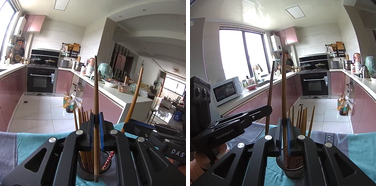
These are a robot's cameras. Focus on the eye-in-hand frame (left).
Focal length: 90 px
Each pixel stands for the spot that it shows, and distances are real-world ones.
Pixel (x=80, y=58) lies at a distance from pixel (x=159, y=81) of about 597 centimeters.
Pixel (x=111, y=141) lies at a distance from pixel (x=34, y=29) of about 282 centimeters.
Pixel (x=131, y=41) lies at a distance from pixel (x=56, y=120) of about 354 centimeters.
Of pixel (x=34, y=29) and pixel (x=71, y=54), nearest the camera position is pixel (x=34, y=29).
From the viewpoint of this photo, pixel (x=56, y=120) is 144 centimeters away.
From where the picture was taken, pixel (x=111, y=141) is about 7 centimeters away.
